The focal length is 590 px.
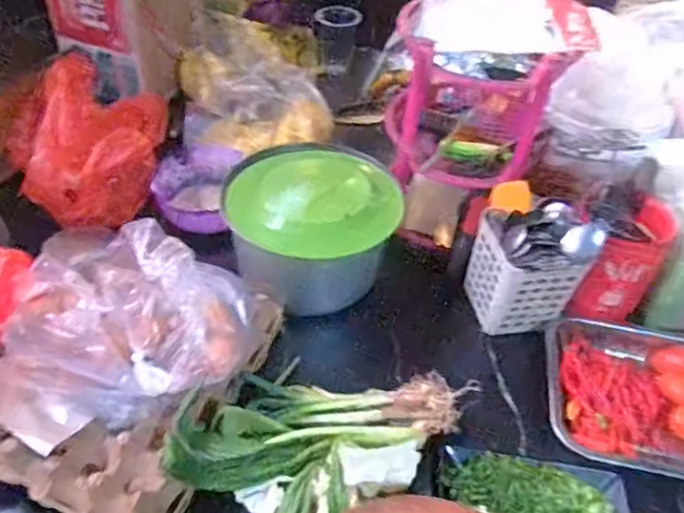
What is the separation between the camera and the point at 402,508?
1.736ft

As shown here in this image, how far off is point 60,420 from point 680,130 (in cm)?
90.2

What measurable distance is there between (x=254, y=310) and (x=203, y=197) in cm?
24.1

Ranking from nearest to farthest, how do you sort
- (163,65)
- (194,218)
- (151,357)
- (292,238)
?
(151,357)
(292,238)
(194,218)
(163,65)

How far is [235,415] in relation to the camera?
0.61 meters

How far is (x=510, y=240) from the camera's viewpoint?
71.0 centimetres

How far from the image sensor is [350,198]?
0.74 metres

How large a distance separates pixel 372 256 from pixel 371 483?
1.055ft

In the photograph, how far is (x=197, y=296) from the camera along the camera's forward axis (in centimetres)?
58.2

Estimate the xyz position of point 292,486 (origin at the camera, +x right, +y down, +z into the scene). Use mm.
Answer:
(-50, 229, 580)

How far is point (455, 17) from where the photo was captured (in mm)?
755

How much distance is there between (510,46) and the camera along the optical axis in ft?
2.37

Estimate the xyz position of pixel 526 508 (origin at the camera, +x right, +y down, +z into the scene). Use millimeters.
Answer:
(182, 251, 598)

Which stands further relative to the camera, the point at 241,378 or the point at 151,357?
the point at 241,378

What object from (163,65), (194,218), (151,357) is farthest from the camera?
(163,65)

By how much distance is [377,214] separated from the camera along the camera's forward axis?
29.17 inches

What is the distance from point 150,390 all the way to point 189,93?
0.64 meters

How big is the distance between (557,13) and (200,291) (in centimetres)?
55.4

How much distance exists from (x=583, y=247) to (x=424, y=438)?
0.962ft

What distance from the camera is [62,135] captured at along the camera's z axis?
0.79 metres

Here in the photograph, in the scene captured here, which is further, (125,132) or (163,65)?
(163,65)

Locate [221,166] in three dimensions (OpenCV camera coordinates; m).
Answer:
(-0.193, -0.145, 0.928)

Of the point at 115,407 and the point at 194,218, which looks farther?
the point at 194,218
